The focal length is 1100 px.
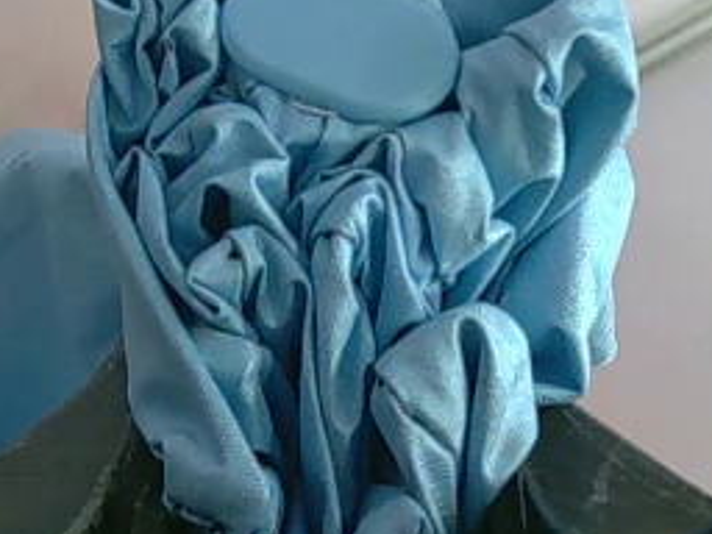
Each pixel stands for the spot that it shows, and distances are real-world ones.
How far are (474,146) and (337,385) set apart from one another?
26 mm

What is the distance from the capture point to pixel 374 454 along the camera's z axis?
96 mm

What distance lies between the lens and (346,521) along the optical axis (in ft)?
0.30

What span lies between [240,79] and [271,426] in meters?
0.03

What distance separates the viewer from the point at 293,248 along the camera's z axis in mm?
96

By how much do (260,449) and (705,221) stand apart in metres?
0.89

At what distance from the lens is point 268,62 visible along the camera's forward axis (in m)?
0.10

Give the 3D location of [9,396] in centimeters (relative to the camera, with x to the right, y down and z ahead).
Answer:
(-4.6, 1.7, 14.6)

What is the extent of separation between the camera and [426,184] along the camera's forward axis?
0.10m

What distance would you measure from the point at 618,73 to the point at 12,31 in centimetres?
68.4

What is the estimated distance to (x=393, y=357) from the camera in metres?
0.09

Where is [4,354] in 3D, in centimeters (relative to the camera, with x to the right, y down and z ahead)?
(-4.7, 1.2, 14.6)

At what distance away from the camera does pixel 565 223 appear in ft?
0.34

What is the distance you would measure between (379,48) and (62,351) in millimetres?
61

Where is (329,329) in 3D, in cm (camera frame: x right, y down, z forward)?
(-0.2, 0.5, 9.2)

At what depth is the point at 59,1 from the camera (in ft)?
2.35

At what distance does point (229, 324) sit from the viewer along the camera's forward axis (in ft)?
0.31

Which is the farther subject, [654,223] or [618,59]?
[654,223]

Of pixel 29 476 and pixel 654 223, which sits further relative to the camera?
pixel 654 223
